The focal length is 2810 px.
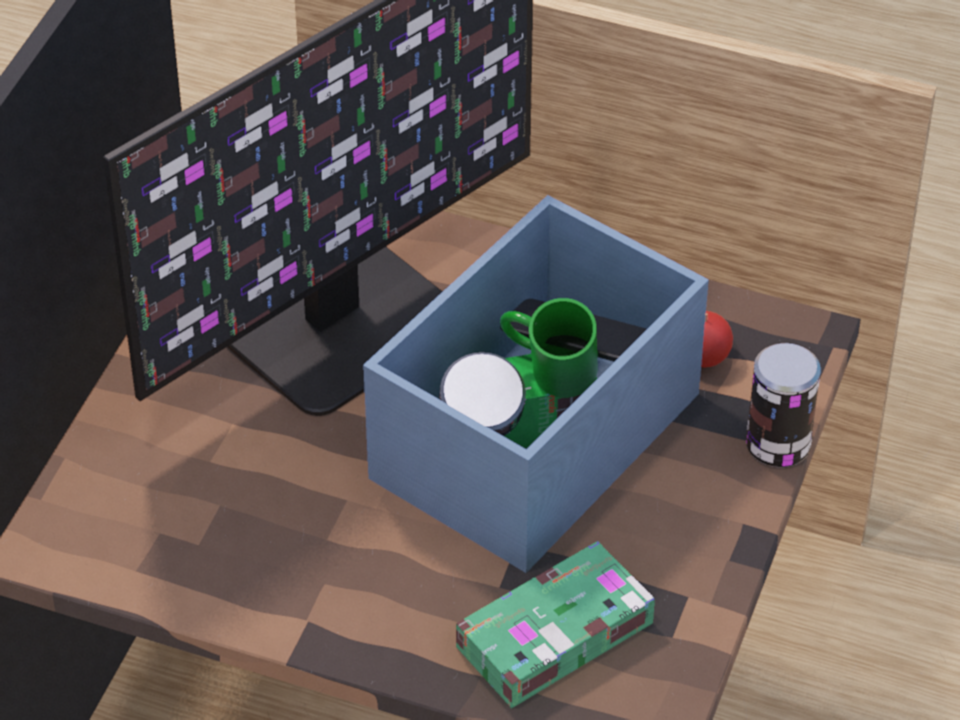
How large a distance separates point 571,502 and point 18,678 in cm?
73.6

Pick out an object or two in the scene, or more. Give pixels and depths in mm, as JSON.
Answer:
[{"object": "monitor", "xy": [315, 194], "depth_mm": 2816}]

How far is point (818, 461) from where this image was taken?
3499mm

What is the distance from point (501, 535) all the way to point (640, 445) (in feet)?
0.65

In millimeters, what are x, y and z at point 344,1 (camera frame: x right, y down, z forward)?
(-156, -412, 3230)

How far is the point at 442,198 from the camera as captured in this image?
2978mm

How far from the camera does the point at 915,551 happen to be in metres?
3.58

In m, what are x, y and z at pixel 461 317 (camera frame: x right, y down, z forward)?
(-0.019, -0.043, 2.834)

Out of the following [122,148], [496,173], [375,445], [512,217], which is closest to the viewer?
[122,148]

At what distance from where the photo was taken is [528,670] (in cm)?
264.0

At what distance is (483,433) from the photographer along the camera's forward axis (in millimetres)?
2668

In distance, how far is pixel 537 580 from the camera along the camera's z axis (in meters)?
2.71

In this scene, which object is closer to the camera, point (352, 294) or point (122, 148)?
point (122, 148)

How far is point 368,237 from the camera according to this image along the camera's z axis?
9.591ft

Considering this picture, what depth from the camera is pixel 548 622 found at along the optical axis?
2.68 m

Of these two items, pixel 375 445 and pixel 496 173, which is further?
pixel 496 173

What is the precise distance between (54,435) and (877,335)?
970 millimetres

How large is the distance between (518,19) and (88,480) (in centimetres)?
64.5
